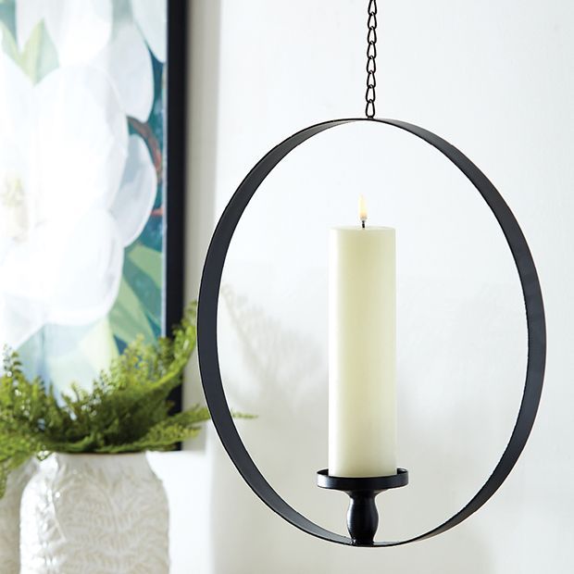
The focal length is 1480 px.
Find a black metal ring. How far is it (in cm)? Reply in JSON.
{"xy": [212, 332], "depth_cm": 127.1}
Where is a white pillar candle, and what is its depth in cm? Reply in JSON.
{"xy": [362, 352], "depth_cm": 116.9}
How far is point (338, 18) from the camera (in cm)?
168.0
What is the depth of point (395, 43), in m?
1.571
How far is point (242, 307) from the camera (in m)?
1.864
